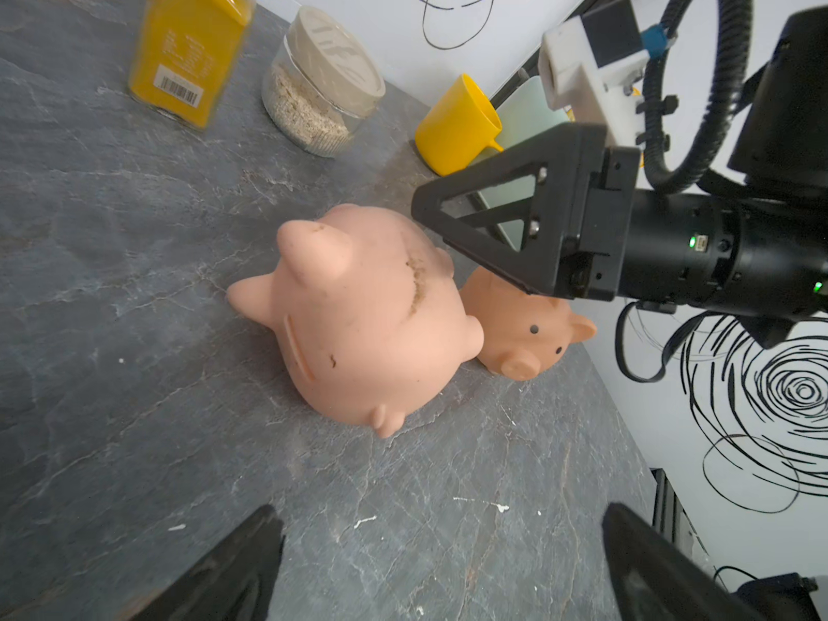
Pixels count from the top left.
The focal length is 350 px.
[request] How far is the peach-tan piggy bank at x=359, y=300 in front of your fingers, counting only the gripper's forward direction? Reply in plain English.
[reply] Along the gripper's pointing direction, the peach-tan piggy bank at x=359, y=300 lies ahead of the fingertips by 0.075 m.
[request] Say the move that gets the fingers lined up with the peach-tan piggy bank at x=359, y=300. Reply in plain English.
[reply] Lining the jaws up with the peach-tan piggy bank at x=359, y=300 requires a translation of 0.035 m to the left and 0.024 m up.
